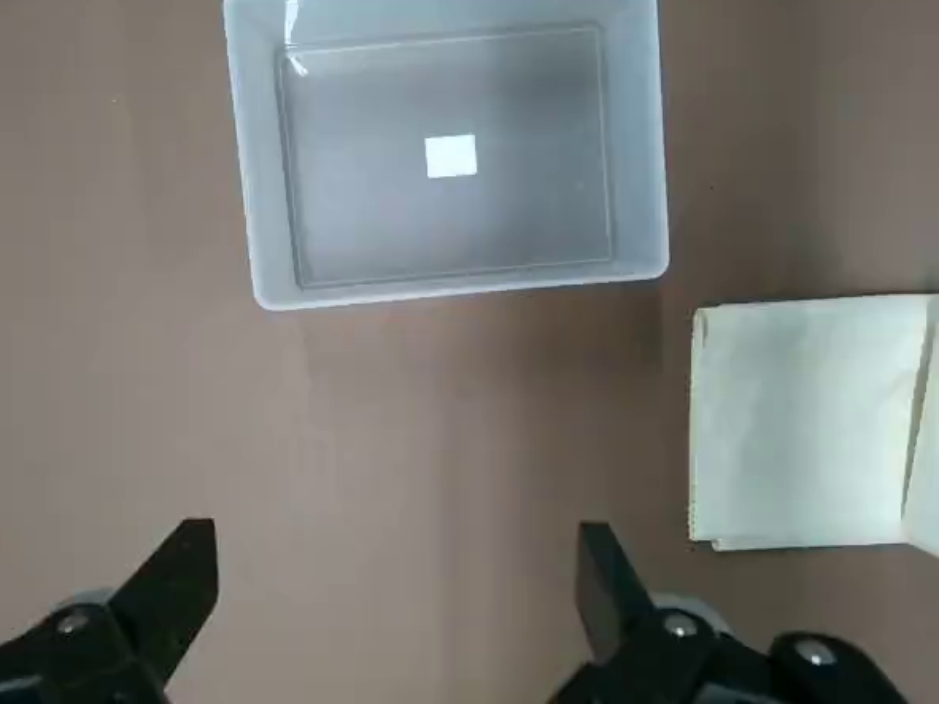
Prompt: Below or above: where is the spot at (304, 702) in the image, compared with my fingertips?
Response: below

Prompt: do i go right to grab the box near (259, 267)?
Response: nope

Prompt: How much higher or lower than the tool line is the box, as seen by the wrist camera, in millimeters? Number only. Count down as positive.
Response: -58

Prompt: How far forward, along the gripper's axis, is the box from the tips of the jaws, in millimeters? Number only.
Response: 335

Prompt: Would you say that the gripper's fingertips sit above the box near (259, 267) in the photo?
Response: nope

